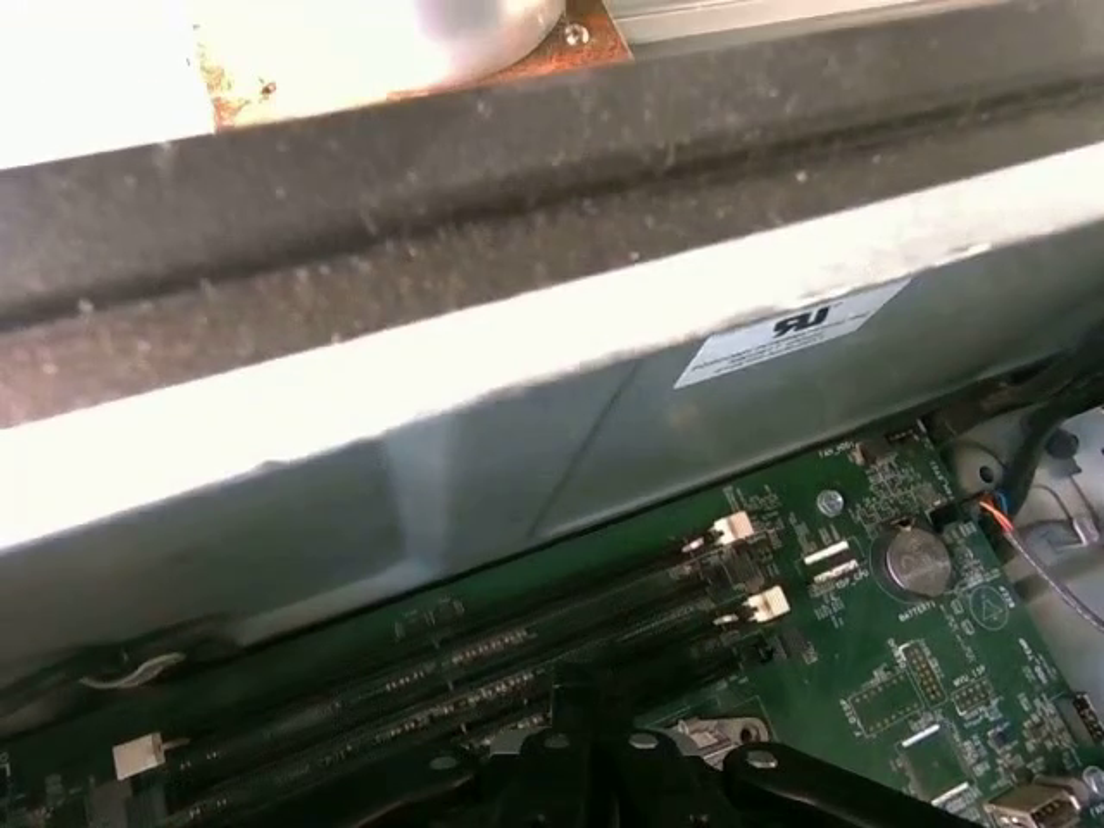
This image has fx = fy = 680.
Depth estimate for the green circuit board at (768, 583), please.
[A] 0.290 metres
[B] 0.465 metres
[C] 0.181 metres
C

